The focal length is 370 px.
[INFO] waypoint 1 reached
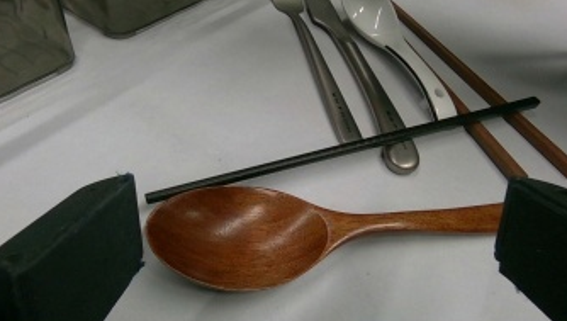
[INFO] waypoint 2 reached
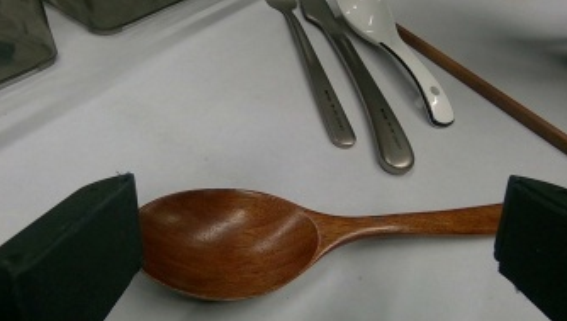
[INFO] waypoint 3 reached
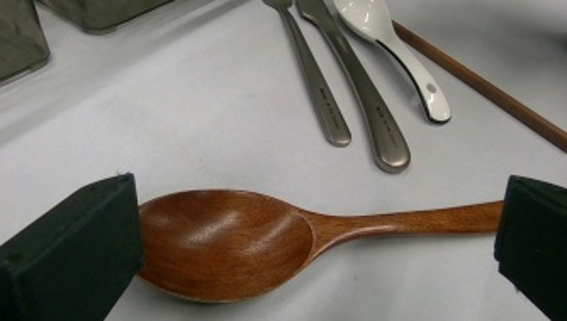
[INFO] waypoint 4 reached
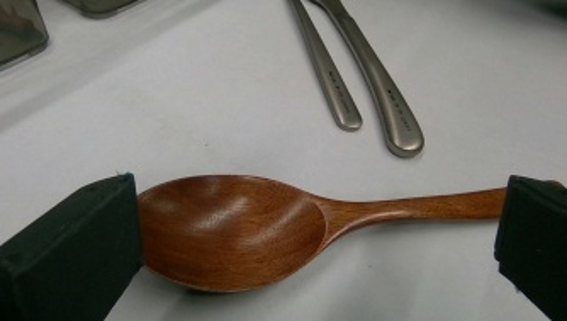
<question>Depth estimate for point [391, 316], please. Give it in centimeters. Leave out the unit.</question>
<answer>12.2</answer>
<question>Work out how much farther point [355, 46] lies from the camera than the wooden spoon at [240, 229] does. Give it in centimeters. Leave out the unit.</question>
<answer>9.7</answer>
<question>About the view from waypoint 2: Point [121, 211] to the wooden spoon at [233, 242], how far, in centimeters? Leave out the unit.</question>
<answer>5.4</answer>
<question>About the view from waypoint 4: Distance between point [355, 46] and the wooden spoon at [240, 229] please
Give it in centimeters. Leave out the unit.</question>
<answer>14.3</answer>
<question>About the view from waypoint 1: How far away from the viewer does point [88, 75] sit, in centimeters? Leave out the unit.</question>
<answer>19.2</answer>
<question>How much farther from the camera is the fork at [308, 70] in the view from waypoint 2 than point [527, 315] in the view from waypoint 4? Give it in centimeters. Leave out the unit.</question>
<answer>8.5</answer>
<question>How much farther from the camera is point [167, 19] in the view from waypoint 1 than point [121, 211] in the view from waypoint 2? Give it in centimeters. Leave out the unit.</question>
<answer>16.1</answer>
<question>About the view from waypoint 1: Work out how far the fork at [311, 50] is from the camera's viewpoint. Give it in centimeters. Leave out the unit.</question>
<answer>23.6</answer>
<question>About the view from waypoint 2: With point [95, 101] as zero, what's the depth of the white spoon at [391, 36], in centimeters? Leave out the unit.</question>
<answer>7.0</answer>
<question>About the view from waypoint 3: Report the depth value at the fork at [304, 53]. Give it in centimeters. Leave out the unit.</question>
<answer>22.3</answer>
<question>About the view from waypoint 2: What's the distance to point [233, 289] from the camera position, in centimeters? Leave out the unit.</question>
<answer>11.6</answer>
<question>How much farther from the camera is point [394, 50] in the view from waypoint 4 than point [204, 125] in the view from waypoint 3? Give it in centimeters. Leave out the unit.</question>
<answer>5.1</answer>
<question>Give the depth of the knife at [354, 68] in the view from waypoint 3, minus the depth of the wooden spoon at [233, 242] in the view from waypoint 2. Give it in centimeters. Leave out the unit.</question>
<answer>9.9</answer>
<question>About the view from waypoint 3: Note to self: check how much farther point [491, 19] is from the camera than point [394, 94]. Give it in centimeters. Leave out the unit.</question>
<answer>9.9</answer>
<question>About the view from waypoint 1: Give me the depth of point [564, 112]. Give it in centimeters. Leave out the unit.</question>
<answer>25.1</answer>
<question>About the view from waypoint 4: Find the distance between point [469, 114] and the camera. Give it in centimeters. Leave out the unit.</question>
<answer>19.9</answer>
